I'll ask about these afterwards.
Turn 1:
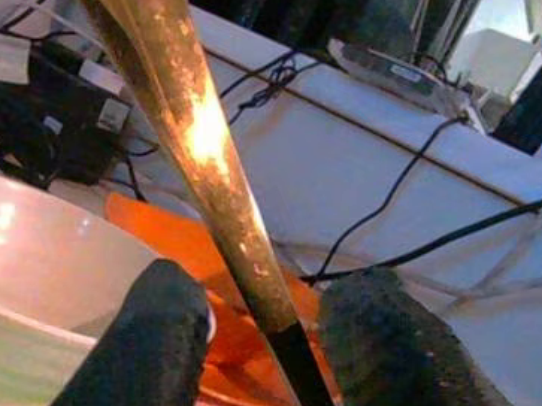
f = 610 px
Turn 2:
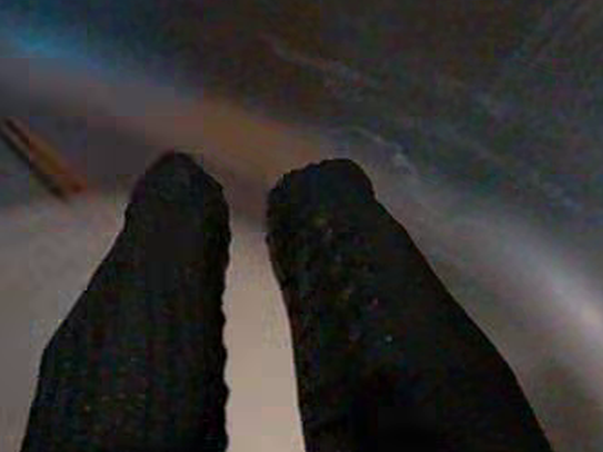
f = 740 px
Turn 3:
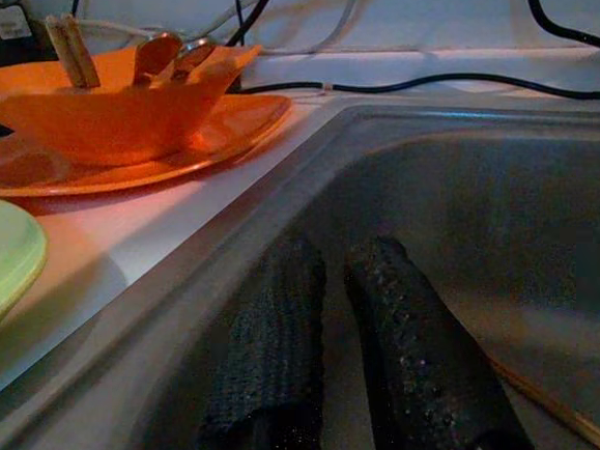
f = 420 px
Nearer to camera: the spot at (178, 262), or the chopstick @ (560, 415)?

Of the two, the spot at (178, 262) and the chopstick @ (560, 415), the one nearest the camera is the spot at (178, 262).

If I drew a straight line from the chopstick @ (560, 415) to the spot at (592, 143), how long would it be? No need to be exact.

Measured in 3D, the distance from the chopstick @ (560, 415) to the spot at (592, 143) is 189 millimetres.

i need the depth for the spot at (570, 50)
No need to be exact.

From the viewpoint of this photo, the spot at (570, 50) is 323 millimetres away.

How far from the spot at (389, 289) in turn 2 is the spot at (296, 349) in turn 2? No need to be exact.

A string stretched from the spot at (296, 349) in turn 2 to the spot at (389, 289) in turn 2 would measure 14 millimetres.

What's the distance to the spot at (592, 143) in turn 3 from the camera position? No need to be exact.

The z-distance from the camera to the spot at (592, 143) in turn 3 is 266 millimetres.

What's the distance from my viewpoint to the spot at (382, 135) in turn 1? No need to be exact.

The distance from the camera to the spot at (382, 135) in turn 1 is 582 millimetres.

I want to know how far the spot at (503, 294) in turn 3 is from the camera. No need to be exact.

By my estimate, the spot at (503, 294) in turn 3 is 333 millimetres from the camera.

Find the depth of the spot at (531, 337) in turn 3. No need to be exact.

Measured from the camera, the spot at (531, 337) in turn 3 is 326 millimetres away.

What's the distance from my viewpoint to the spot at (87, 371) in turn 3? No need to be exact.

The camera is separated from the spot at (87, 371) in turn 3 by 119 millimetres.

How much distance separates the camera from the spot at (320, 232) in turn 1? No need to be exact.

The spot at (320, 232) in turn 1 lies at roughly 597 millimetres from the camera.

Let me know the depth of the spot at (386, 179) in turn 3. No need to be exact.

The spot at (386, 179) in turn 3 lies at roughly 278 millimetres from the camera.

